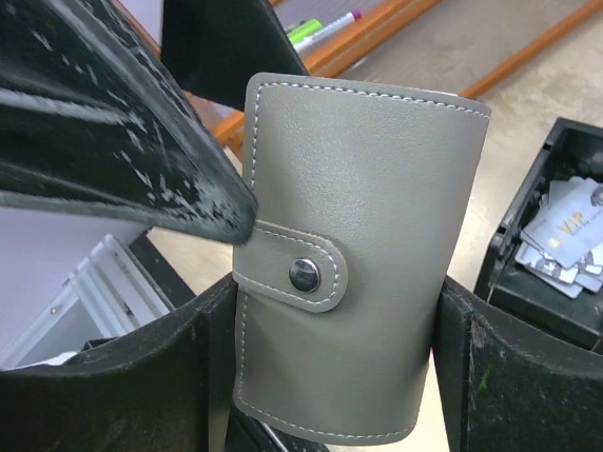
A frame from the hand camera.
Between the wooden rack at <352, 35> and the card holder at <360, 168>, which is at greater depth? the wooden rack
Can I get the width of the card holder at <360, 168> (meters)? 0.062 metres
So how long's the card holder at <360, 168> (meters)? 0.103 metres
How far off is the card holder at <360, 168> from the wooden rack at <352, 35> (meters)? 0.325 metres
